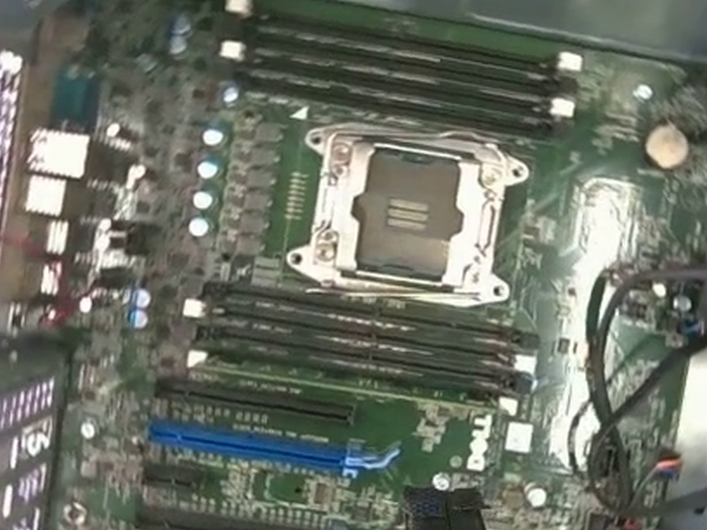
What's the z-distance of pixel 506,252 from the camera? 0.312 m
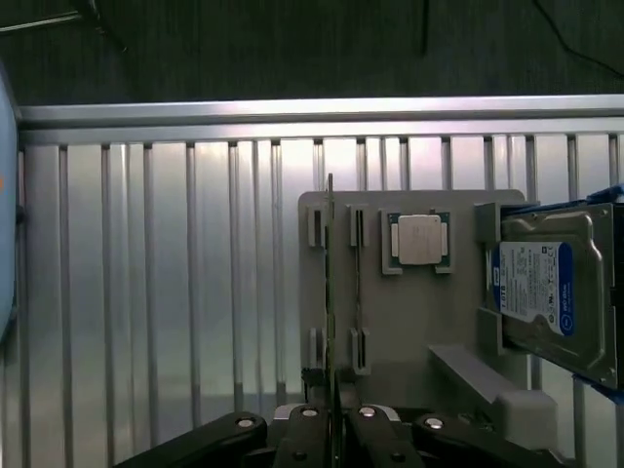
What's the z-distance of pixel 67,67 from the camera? 1.187 m
